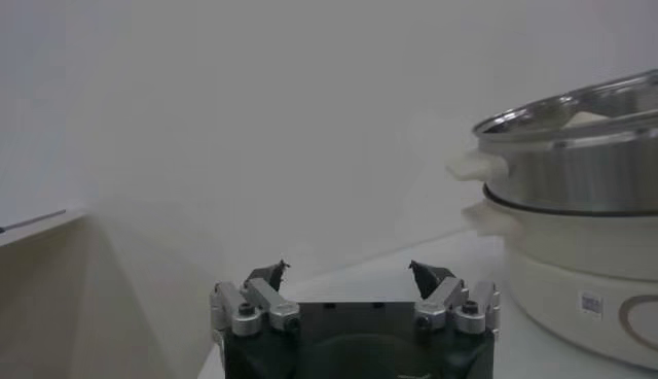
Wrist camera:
[request] Tell me the distance between the camera and point (173, 320).
[reply] Close to 0.731 meters.
[request] What depth does the camera see point (41, 158) at?
[reply] Looks like 0.647 meters.
[request] Estimate how far from the lens point (450, 181) is.
[reply] Approximately 0.671 meters.
[request] depth from camera for point (612, 58)
[reply] 0.636 meters from the camera.
[request] How far would I have to move to get from point (264, 244) to point (173, 320) in a straight line?
[reply] It's about 0.273 meters.
[request] camera to point (264, 244) distance pls
[reply] Point (264, 244) sits about 0.691 meters away.
[request] Which of point (89, 36) and point (580, 195) is the camera farther from?
[reply] My answer is point (89, 36).
